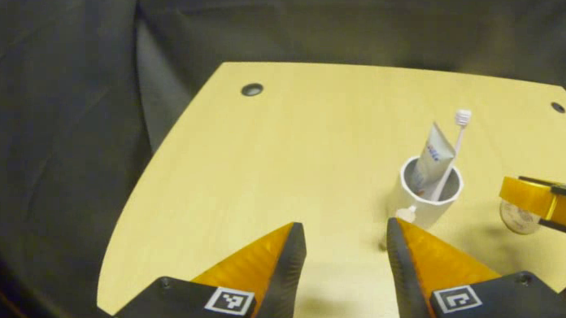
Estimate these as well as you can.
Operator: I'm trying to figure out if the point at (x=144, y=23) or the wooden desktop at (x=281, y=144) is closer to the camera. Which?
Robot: wooden desktop at (x=281, y=144)
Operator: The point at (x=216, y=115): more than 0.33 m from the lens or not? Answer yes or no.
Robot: yes
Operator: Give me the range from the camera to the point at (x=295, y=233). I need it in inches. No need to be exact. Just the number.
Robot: 6
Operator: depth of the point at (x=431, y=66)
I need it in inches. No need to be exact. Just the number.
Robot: 22
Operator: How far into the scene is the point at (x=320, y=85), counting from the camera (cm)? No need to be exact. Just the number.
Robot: 57
